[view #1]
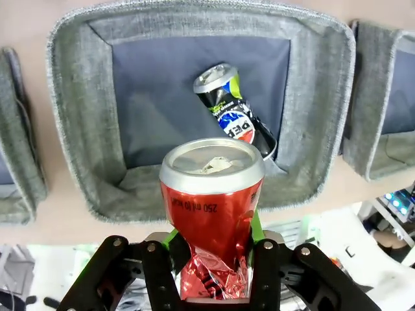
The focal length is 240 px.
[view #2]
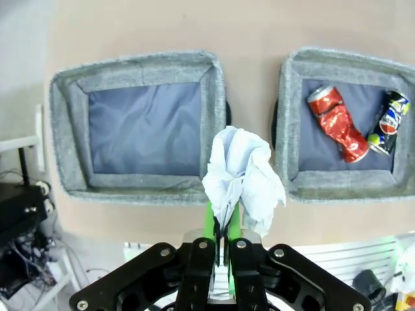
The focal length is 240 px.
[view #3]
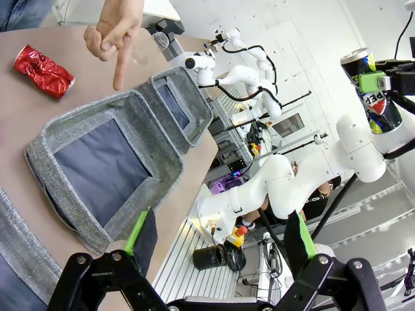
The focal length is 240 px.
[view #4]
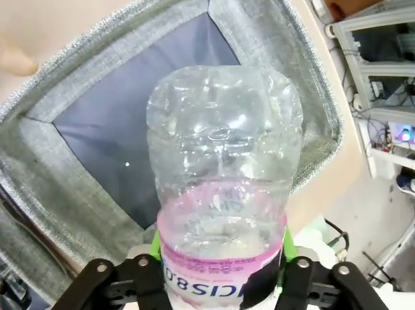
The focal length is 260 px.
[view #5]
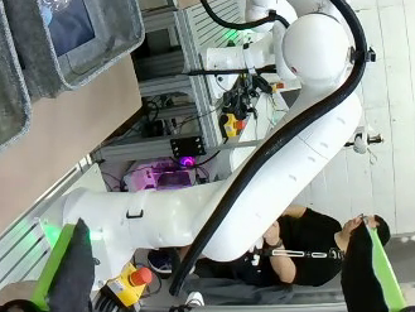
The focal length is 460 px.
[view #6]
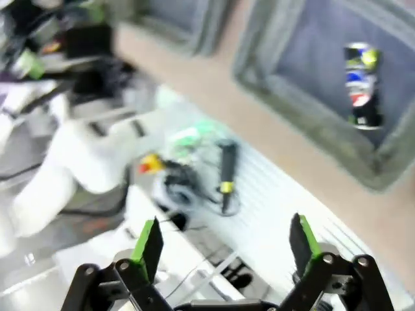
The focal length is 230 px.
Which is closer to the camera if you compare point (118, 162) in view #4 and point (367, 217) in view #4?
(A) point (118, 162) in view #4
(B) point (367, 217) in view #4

(A) point (118, 162) in view #4

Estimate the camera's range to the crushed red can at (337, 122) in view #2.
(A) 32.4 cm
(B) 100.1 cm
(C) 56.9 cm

(A) 32.4 cm

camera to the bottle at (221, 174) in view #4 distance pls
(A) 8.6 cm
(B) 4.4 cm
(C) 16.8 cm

(A) 8.6 cm

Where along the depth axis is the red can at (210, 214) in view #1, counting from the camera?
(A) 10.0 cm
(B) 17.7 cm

(A) 10.0 cm

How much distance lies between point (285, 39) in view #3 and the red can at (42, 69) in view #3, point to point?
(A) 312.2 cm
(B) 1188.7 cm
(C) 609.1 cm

(A) 312.2 cm

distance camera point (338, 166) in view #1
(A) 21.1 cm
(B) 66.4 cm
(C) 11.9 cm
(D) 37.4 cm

(D) 37.4 cm

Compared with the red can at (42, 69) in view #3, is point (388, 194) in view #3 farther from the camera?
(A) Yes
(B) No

(A) Yes

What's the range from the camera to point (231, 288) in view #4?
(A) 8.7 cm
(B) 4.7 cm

(A) 8.7 cm

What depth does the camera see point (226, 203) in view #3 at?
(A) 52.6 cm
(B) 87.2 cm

(B) 87.2 cm

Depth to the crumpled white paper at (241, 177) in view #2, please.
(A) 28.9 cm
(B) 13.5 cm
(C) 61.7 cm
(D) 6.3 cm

(B) 13.5 cm

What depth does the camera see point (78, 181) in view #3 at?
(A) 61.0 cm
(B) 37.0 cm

(B) 37.0 cm

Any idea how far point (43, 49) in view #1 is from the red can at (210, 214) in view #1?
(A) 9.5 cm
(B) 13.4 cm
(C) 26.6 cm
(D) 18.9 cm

(C) 26.6 cm

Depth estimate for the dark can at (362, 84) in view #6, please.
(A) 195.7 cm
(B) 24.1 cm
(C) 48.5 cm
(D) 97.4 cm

(B) 24.1 cm

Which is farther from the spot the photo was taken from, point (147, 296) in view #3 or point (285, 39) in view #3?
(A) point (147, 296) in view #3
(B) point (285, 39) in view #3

(B) point (285, 39) in view #3

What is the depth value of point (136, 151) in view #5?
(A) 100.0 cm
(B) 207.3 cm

(B) 207.3 cm

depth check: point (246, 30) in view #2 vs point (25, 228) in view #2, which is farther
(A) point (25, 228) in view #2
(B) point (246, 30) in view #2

(A) point (25, 228) in view #2

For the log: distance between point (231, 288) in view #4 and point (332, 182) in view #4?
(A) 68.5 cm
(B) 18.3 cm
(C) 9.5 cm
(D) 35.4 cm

(D) 35.4 cm

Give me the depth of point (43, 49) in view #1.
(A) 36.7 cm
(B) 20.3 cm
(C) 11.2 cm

(B) 20.3 cm

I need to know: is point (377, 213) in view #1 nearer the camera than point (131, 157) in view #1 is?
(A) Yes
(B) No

(B) No

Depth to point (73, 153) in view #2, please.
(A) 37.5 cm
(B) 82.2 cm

(A) 37.5 cm

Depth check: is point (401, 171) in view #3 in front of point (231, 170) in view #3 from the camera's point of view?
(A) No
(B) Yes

(A) No

